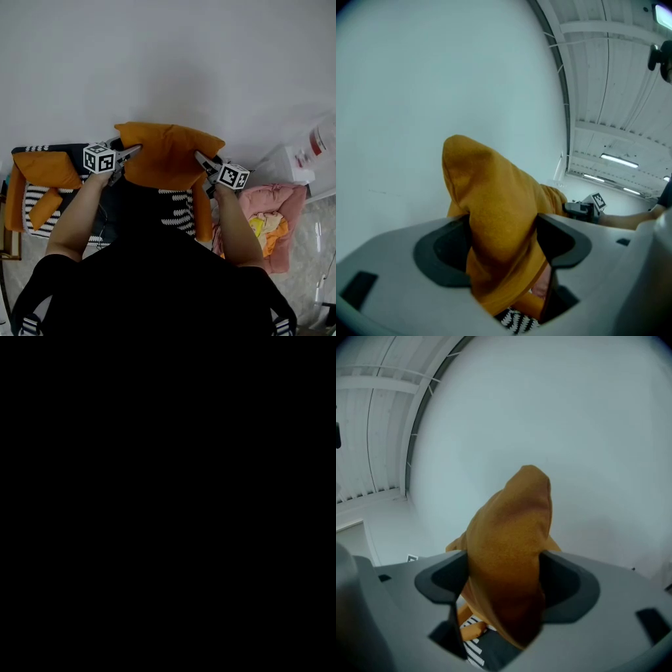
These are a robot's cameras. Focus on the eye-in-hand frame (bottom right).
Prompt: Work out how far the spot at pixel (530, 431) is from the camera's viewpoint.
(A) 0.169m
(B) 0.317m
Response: B

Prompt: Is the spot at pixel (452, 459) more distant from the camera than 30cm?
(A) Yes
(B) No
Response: A

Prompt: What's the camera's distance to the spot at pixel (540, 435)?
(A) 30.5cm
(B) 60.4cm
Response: A

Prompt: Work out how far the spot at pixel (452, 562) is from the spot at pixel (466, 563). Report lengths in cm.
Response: 2.1cm

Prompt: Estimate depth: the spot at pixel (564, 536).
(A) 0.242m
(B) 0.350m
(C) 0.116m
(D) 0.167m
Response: B

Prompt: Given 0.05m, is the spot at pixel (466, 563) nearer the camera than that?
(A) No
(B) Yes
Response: A

